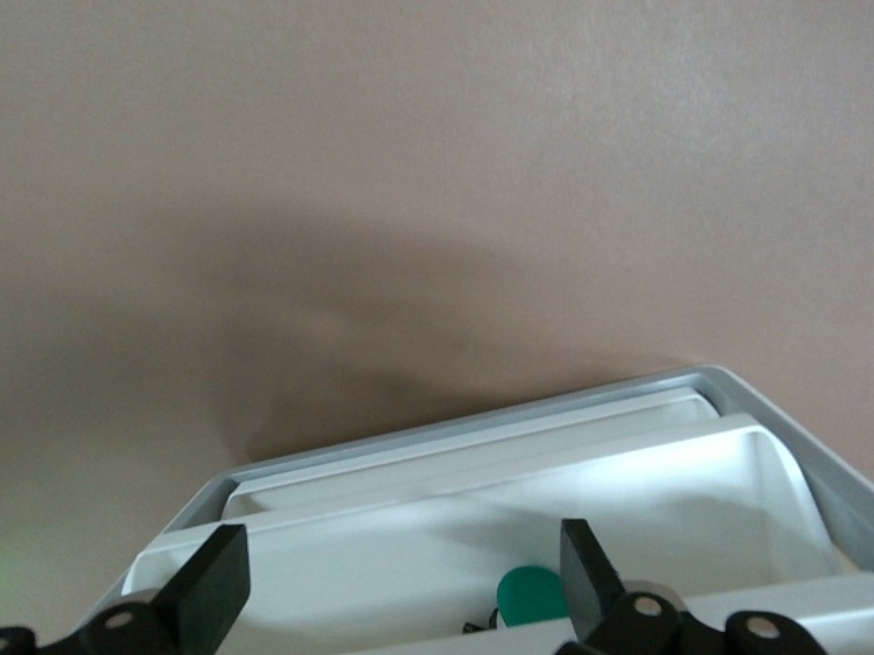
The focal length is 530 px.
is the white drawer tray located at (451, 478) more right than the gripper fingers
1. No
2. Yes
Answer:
2
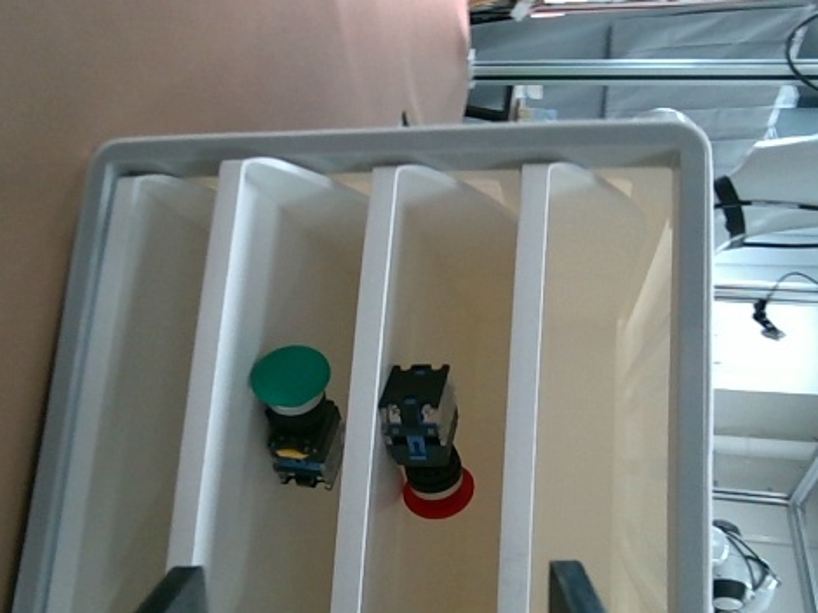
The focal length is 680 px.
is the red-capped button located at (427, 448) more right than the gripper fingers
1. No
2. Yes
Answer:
2
